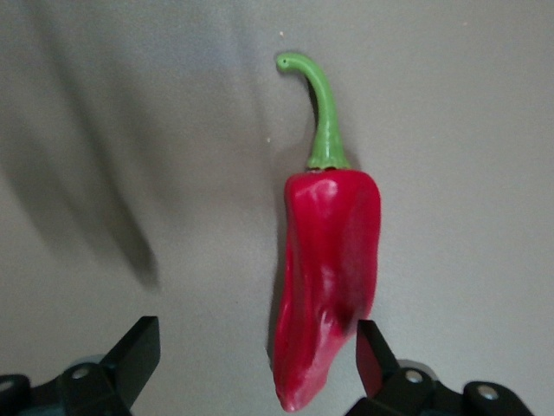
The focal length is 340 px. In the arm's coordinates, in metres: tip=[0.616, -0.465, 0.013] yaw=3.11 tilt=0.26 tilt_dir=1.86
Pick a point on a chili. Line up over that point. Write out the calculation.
Chili: pixel (329, 278)
Going straight down, the gripper lands at: (257, 316)
Gap right in the image: about 0.031 m
Gap up in the image: about 0.040 m
Image right, in the arm's axes = (cos(yaw), sin(yaw)) = (cos(3.11), sin(3.11)) = (-1.000, 0.032)
Image up, in the arm's axes = (-sin(yaw), cos(yaw)) = (-0.032, -1.000)
Move = gap right * image right + gap up * image up = 0.031 * (-1.000, 0.032) + 0.040 * (-0.032, -1.000) = (-0.032, -0.039) m
Goal = tip + move = (0.616, -0.465) + (-0.032, -0.039) = (0.584, -0.504) m
Length of the move = sqrt((-0.032)^2 + (-0.039)^2) = 0.050 m
Lined up before moving (within 0.02 m)? 0.050 >= 0.02, so no
